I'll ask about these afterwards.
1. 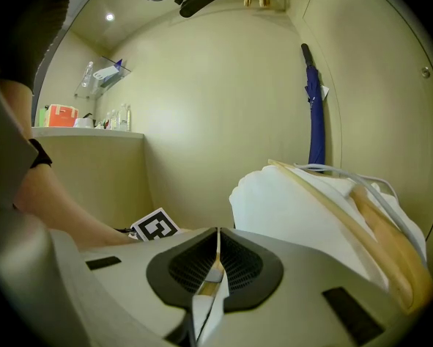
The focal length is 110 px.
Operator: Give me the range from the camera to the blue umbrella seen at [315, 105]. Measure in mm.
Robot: ~283 millimetres
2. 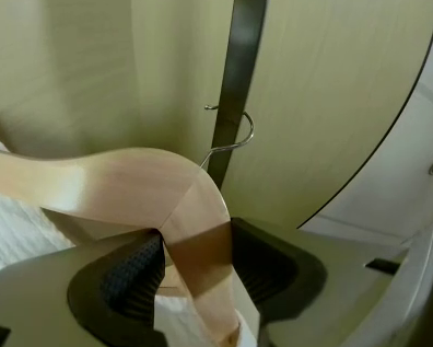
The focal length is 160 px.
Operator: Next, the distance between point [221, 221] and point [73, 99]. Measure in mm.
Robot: ~313 millimetres
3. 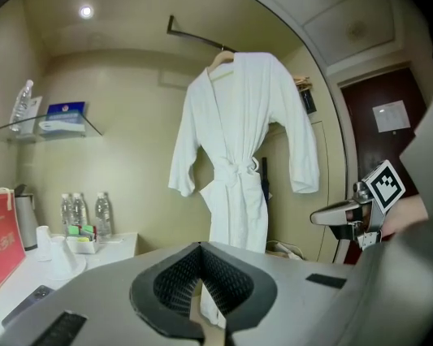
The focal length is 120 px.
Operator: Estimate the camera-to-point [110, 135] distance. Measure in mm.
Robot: ~449 millimetres
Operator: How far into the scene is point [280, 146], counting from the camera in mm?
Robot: ~831 millimetres
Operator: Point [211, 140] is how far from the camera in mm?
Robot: ~501 millimetres
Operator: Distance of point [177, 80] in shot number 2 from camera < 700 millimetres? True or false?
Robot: true
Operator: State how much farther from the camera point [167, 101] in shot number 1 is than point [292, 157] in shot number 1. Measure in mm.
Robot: ~79 millimetres
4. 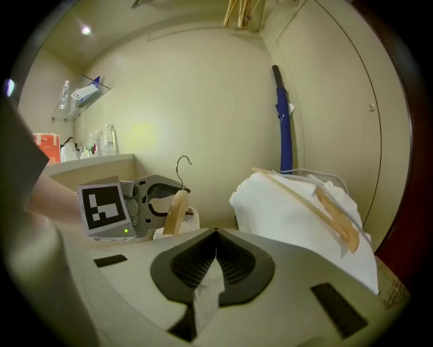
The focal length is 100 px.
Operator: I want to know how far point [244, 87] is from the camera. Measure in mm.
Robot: ~435 millimetres
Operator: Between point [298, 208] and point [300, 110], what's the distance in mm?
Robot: ~499 millimetres
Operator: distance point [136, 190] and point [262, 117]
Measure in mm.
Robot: ~590 millimetres
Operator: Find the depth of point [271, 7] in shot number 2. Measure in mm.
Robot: ~165 millimetres
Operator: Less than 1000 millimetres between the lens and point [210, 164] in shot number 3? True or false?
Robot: true
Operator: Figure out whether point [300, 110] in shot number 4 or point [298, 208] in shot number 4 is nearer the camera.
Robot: point [298, 208] in shot number 4
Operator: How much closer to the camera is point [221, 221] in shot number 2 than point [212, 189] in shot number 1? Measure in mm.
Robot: 404 millimetres
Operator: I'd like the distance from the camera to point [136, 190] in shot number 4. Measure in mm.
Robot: ~137 millimetres
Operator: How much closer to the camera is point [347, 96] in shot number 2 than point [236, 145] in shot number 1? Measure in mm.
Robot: 211 millimetres
